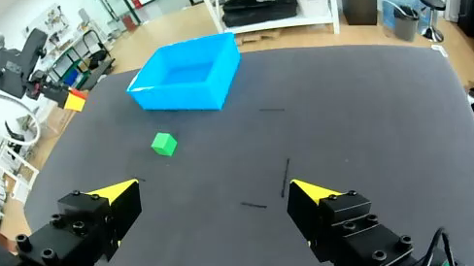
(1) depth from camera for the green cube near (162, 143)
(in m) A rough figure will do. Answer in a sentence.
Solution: The green cube near (162, 143) sits 0.35m from the camera.
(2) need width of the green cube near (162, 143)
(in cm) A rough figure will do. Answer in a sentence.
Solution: The width across the green cube near (162, 143) works out to 5cm.
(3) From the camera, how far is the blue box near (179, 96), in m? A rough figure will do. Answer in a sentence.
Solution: From the viewpoint of this photo, the blue box near (179, 96) is 0.39m away.
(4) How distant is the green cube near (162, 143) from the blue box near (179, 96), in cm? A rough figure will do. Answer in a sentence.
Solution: The Euclidean distance from the blue box near (179, 96) to the green cube near (162, 143) measures 10cm.
